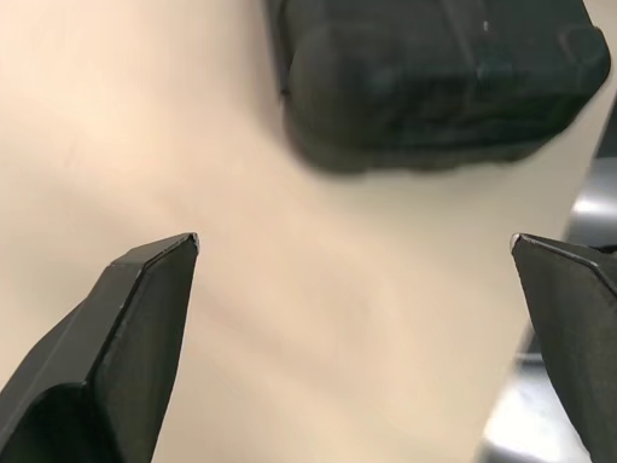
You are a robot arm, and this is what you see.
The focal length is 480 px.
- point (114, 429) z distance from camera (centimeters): 6
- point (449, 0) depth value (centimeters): 18
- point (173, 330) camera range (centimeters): 9
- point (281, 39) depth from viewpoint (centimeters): 19
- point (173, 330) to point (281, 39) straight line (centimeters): 14
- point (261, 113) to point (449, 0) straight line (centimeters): 9
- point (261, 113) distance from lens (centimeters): 21
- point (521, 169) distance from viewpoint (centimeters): 22
